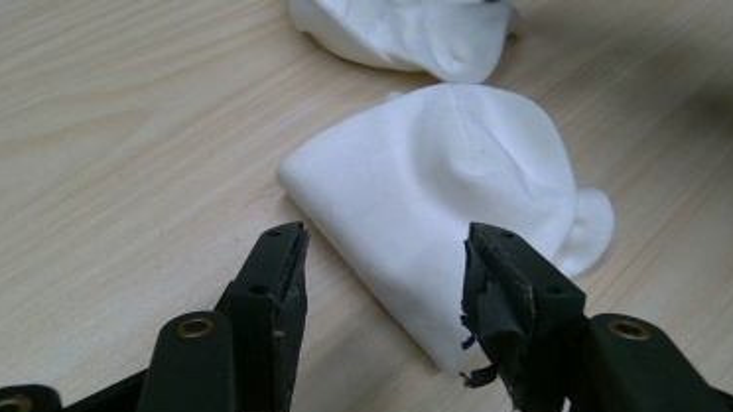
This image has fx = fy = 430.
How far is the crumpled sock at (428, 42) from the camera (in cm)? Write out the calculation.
True size: about 8.1 cm
Edges: (318, 42), (503, 42)
Size in pixels = 503 - 318 = 185 px
Distance from the camera = focal length * true size / size in pixels = 430 * 8.1 / 185 = 18.8 cm
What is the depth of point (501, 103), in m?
0.153
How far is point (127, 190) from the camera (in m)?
0.148
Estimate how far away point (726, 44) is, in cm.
21.4
